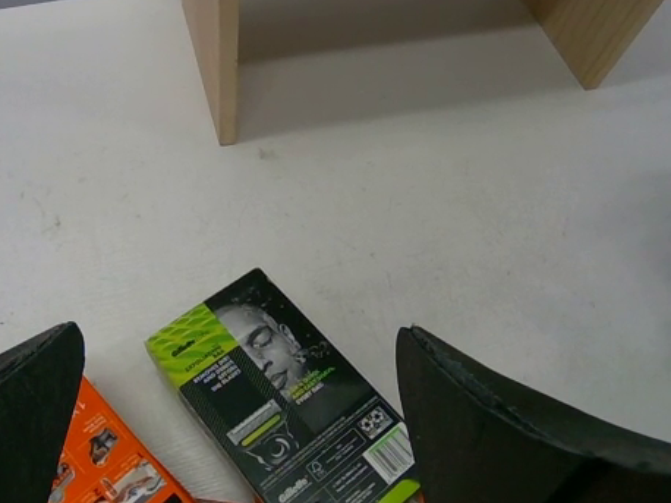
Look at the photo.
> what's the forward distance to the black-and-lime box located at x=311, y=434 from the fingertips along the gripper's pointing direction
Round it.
0.06 m.
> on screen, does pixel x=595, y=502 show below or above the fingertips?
Below.
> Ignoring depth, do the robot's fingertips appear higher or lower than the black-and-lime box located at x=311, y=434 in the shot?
Higher.
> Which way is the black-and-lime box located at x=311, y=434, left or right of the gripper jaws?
Right.
